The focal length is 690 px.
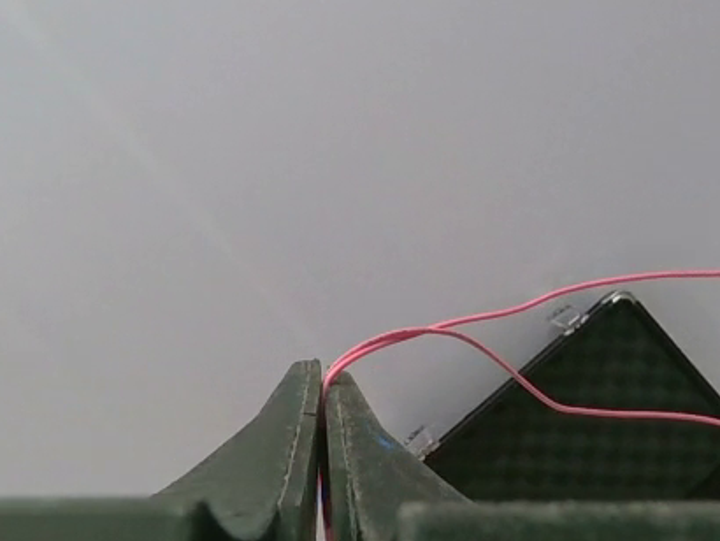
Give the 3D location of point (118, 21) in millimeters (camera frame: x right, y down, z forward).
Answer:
(-202, -208, 573)

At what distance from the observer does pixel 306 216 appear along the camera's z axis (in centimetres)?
63.1

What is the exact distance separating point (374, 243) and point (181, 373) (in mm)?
220

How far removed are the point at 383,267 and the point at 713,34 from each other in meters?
0.368

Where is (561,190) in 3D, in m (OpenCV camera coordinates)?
(0.188, -0.074, 0.658)

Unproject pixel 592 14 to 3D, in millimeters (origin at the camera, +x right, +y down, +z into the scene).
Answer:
(206, -227, 628)

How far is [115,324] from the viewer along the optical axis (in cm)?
62.5

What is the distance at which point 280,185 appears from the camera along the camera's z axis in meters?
0.621

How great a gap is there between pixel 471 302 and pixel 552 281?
8.2 cm

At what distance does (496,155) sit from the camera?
643mm

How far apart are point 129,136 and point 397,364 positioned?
32.4 cm

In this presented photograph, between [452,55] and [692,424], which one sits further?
[692,424]

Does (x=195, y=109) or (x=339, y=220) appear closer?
(x=195, y=109)

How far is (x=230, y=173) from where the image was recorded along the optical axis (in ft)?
2.012

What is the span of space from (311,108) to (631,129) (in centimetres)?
29.8

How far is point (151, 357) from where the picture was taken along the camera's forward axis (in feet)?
2.087

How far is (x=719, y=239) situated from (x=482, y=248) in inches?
9.38

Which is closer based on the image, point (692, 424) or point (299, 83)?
point (299, 83)

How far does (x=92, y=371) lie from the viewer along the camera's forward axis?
63.0 cm

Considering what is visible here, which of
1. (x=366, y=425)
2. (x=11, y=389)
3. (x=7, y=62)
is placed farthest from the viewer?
(x=11, y=389)

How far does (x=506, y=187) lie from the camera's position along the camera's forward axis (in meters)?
0.650

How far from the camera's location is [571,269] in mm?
675

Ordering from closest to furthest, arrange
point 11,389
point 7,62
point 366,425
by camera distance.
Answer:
point 366,425 → point 7,62 → point 11,389
